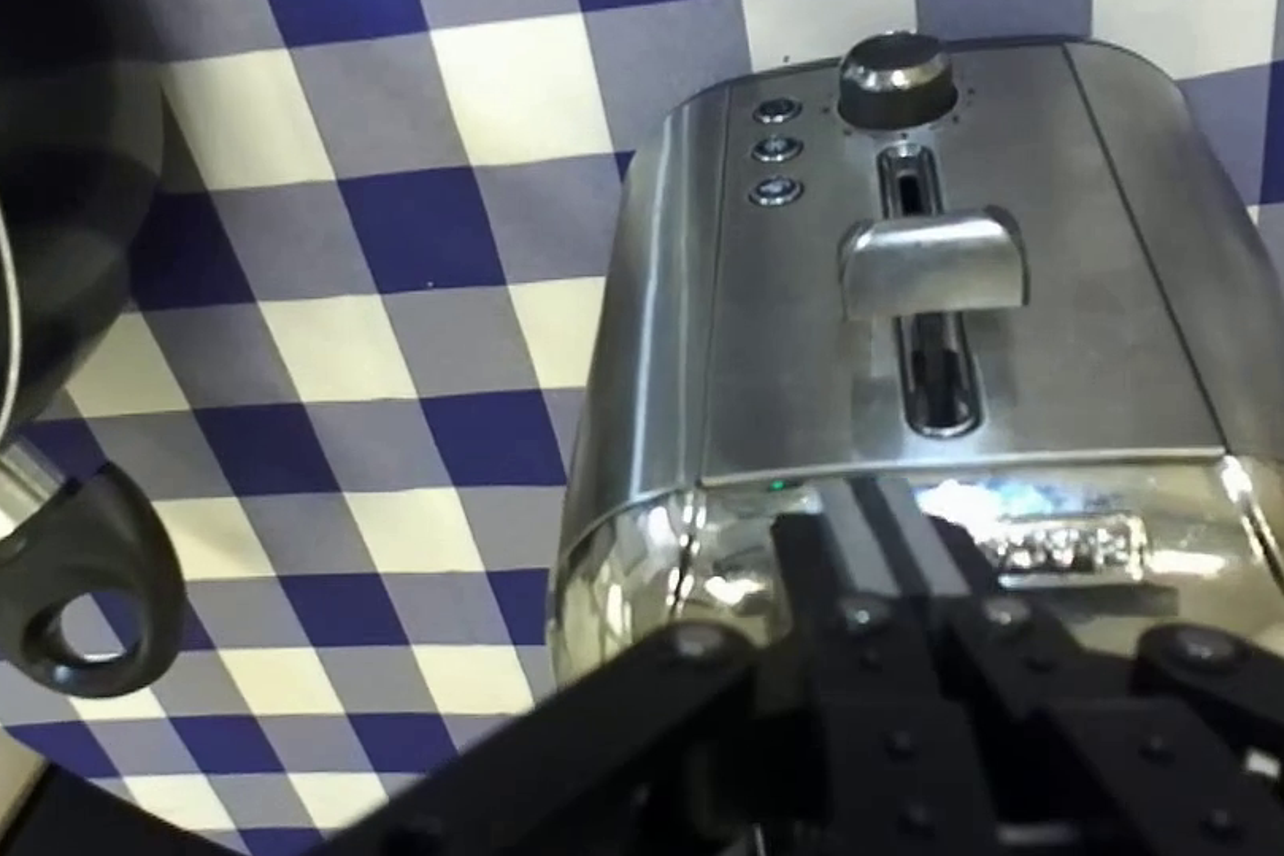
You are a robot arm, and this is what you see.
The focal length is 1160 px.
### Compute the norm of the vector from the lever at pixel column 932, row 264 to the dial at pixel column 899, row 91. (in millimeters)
72 millimeters.

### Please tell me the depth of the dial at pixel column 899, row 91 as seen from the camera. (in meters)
0.253 meters.

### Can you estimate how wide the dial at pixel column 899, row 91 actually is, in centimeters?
2.4 centimeters.

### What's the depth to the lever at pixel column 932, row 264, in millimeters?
198 millimeters.

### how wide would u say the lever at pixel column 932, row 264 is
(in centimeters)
1.7 centimeters.

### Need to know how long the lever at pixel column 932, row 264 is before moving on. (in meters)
0.030 meters.

